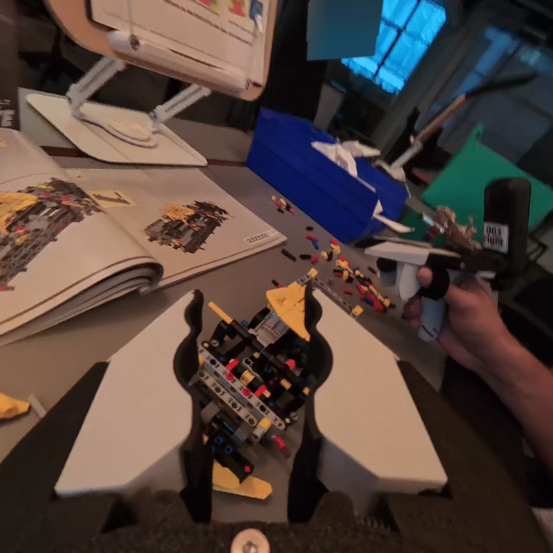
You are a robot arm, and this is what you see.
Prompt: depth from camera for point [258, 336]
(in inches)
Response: About 11 in from the camera.

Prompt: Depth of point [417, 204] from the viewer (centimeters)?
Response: I'd say 139 cm.

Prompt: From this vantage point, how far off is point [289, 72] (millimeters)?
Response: The camera is 1421 mm from point [289, 72].

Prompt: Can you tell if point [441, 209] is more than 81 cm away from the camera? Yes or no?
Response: Yes.

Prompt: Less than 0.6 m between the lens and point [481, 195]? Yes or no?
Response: No.

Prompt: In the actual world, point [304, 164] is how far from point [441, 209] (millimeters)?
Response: About 926 mm apart.

